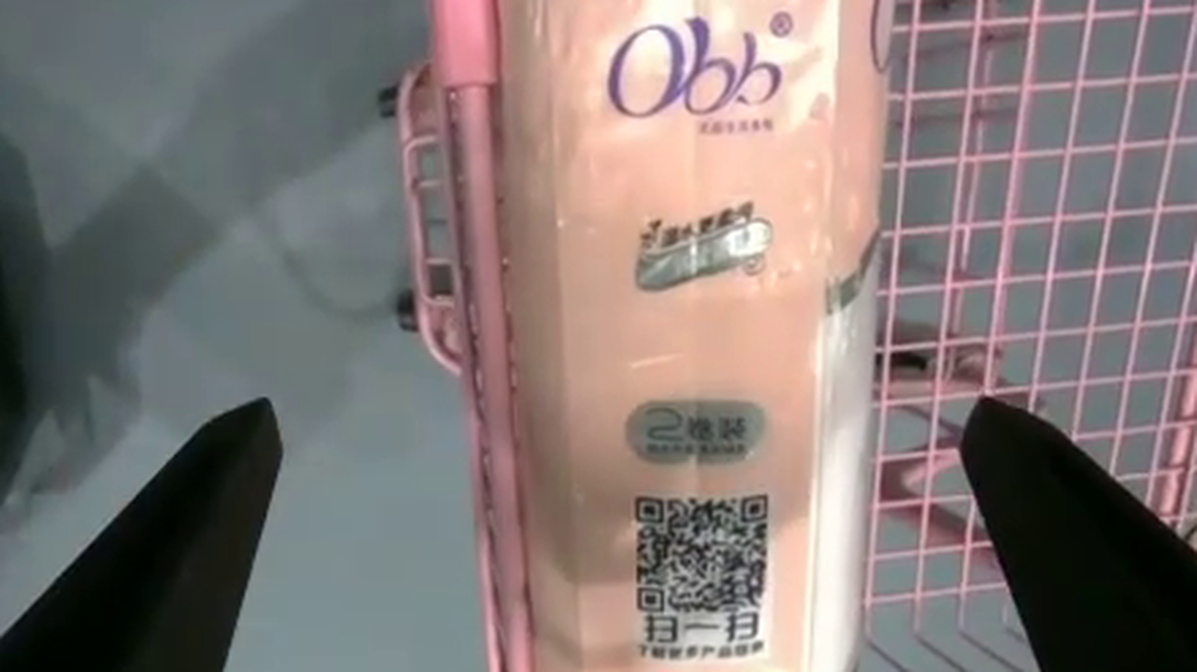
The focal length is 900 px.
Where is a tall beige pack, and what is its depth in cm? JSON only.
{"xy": [692, 80], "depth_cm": 15.9}
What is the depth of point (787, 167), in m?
0.165
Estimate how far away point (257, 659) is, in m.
1.012
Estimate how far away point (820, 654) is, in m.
0.200
